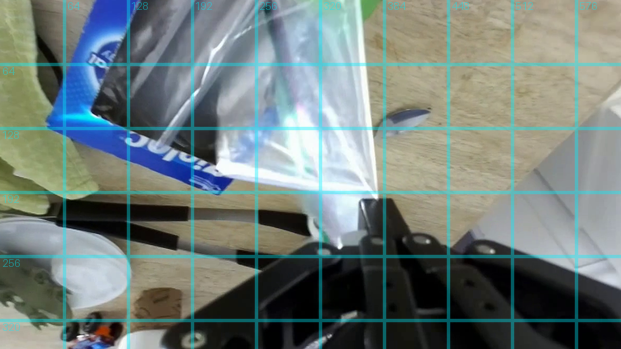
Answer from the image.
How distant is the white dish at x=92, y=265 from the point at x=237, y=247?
16.5 cm

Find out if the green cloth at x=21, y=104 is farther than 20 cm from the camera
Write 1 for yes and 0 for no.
1

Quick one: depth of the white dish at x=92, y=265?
43.3 cm

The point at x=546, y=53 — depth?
34.7 cm

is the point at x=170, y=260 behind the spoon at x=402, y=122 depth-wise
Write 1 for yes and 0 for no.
1

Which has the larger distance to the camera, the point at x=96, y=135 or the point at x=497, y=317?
The point at x=96, y=135

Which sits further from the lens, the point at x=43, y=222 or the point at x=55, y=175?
The point at x=43, y=222

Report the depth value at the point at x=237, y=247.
49.5 cm

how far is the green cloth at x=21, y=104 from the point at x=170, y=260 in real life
26.4 cm

